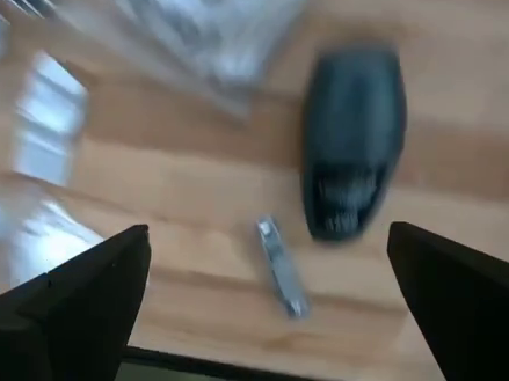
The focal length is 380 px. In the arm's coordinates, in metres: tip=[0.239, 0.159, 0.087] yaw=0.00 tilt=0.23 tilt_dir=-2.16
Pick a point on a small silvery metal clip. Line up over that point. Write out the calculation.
Small silvery metal clip: pixel (281, 268)
Where the gripper would land: (287, 109)
Offset right in the picture ≈ 0.004 m
Offset up in the picture ≈ -0.107 m
Picture right, in the arm's axes = (cos(yaw), sin(yaw)) = (cos(0.00), sin(0.00)) = (1.000, 0.000)
Picture up, in the arm's axes = (-sin(yaw), cos(yaw)) = (0.000, 1.000)
Move = offset right * picture right + offset up * picture up = 0.004 * (1.000, 0.000) + (-0.107) * (0.000, 1.000) = (0.004, -0.107) m
Goal = tip + move = (0.239, 0.159) + (0.004, -0.107) = (0.243, 0.052) m
Distance to move = sqrt(0.004^2 + (-0.107)^2) = 0.107 m
Already lined up (within 0.02 m)? 0.107 >= 0.02, so no
